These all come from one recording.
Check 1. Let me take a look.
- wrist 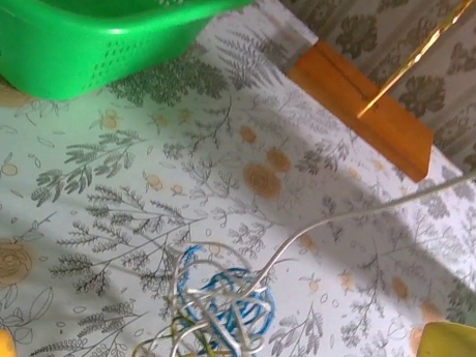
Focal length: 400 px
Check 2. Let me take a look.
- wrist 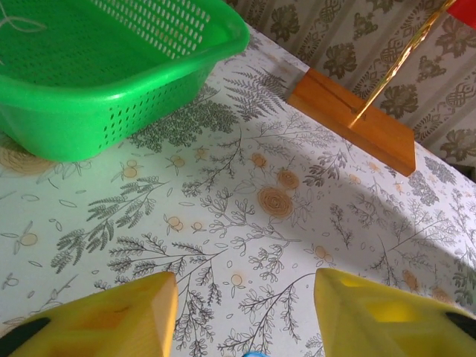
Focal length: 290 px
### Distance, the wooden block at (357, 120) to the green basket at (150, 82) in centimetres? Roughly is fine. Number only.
35

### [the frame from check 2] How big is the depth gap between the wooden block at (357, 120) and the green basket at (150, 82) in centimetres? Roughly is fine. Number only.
26

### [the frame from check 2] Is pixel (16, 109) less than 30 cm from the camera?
Yes

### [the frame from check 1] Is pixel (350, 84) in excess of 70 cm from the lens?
No

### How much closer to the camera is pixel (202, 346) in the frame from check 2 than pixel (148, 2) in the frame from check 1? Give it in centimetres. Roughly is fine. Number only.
24

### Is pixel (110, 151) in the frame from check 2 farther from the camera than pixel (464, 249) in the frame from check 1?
No

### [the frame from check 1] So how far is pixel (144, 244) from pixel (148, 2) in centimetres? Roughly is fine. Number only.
28

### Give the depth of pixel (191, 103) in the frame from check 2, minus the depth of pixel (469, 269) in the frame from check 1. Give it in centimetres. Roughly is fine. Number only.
-12

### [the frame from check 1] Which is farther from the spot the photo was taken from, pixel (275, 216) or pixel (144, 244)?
pixel (275, 216)

